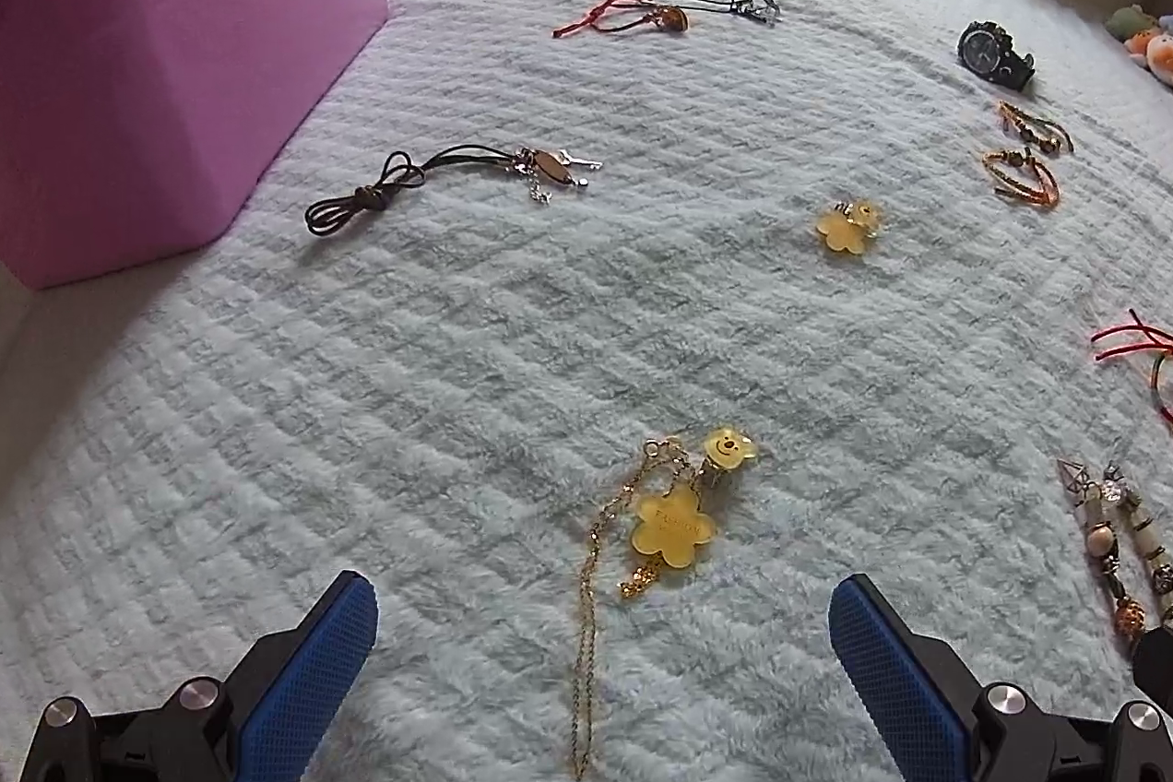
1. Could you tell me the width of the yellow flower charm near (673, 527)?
Best guess: 0.7 in.
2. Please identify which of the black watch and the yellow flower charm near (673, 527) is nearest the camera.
That's the yellow flower charm.
